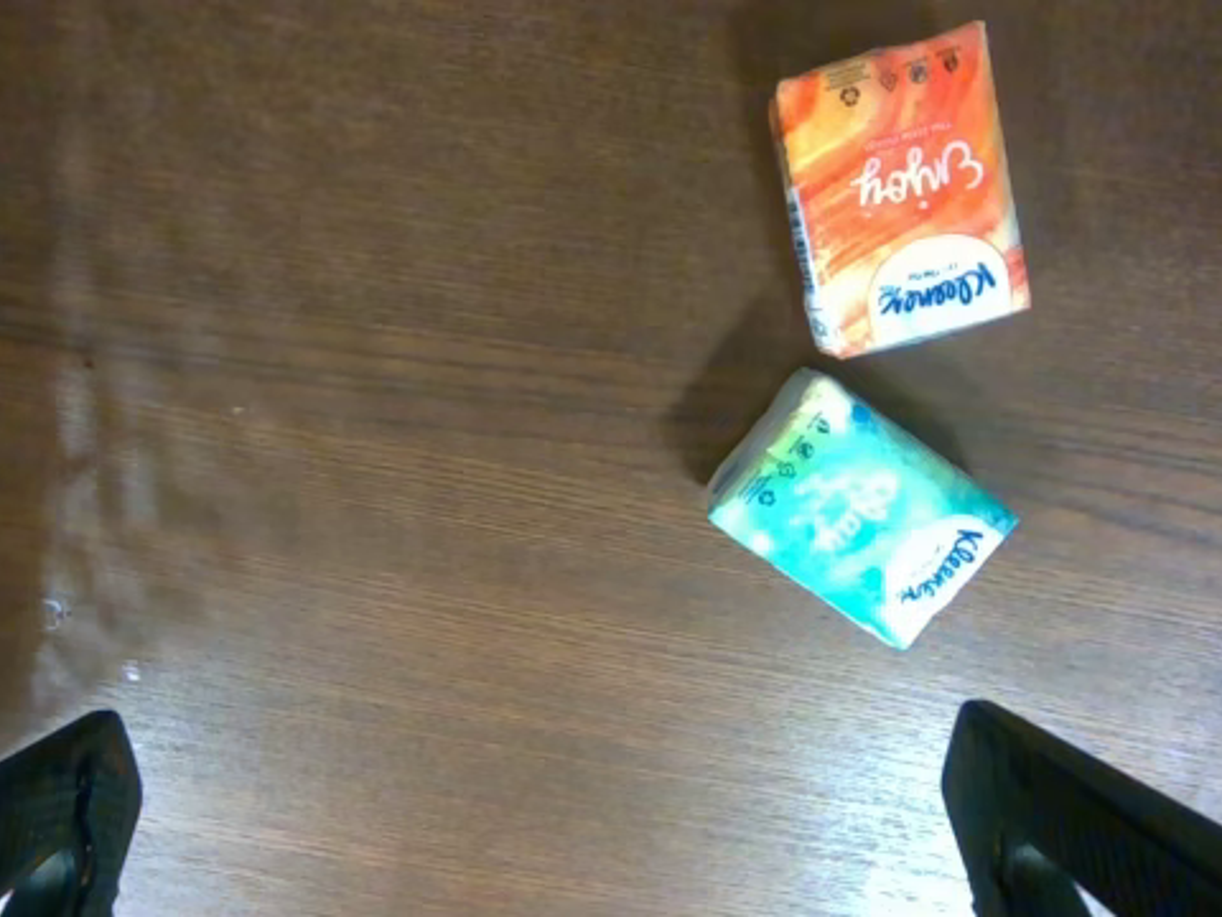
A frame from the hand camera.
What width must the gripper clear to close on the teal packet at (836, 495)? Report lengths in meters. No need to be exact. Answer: 0.05 m.
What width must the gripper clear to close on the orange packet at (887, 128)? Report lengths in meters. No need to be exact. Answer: 0.05 m.
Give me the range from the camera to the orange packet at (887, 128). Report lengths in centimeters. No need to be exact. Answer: 21 cm.
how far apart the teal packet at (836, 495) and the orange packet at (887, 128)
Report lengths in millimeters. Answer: 98 mm.
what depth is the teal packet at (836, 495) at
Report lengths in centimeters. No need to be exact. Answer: 24 cm.
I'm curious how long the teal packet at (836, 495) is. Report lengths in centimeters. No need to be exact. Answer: 8 cm.
